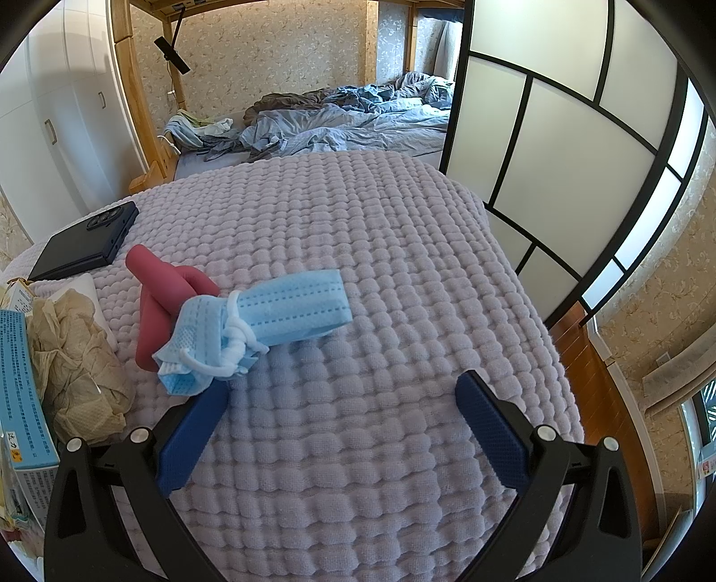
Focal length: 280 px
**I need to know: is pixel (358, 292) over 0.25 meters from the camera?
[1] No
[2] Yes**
[1] No

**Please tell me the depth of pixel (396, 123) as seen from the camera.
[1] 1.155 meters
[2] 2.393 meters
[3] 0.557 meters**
[1] 1.155 meters

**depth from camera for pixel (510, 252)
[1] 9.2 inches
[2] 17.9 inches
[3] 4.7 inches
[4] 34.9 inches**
[4] 34.9 inches

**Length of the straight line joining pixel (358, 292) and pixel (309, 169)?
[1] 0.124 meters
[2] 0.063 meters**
[1] 0.124 meters

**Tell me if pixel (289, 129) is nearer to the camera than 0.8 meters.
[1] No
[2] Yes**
[1] No

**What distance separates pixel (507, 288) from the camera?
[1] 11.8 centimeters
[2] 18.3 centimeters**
[1] 11.8 centimeters

